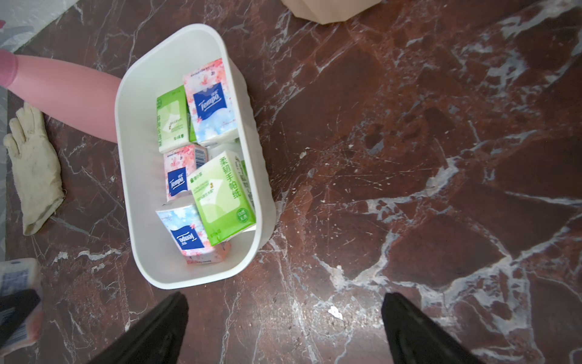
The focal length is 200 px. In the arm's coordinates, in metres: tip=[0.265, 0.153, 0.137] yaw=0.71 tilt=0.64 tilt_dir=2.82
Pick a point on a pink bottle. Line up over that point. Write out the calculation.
Pink bottle: at (68, 97)
Going straight down, the gripper lands at: (329, 243)
Gap right in the picture ≈ -0.272 m
Gap up in the picture ≈ 0.147 m
Picture right, in the arm's axes = (cos(yaw), sin(yaw)) = (cos(0.71), sin(0.71)) = (0.758, 0.652)
Picture up, in the arm's axes = (-sin(yaw), cos(yaw)) = (-0.652, 0.758)
Move = gap right * picture right + gap up * picture up = -0.272 * (0.758, 0.652) + 0.147 * (-0.652, 0.758) = (-0.302, -0.066) m
Goal = tip + move = (0.265, 0.153) + (-0.302, -0.066) = (-0.037, 0.087) m
Length of the move = sqrt((-0.302)^2 + (-0.066)^2) = 0.309 m
Lined up already (within 0.02 m)? 0.309 >= 0.02, so no
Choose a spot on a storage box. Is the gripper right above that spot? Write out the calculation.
Storage box: at (126, 158)
Going straight down, the gripper lands at: (329, 243)
Gap right in the picture ≈ -0.228 m
Gap up in the picture ≈ 0.086 m
Picture right, in the arm's axes = (cos(yaw), sin(yaw)) = (cos(0.71), sin(0.71)) = (0.758, 0.652)
Picture up, in the arm's axes = (-sin(yaw), cos(yaw)) = (-0.652, 0.758)
Move = gap right * picture right + gap up * picture up = -0.228 * (0.758, 0.652) + 0.086 * (-0.652, 0.758) = (-0.229, -0.083) m
Goal = tip + move = (0.265, 0.153) + (-0.229, -0.083) = (0.036, 0.070) m
Length of the move = sqrt((-0.229)^2 + (-0.083)^2) = 0.244 m
Lined up (within 0.02 m)? 0.244 >= 0.02, so no
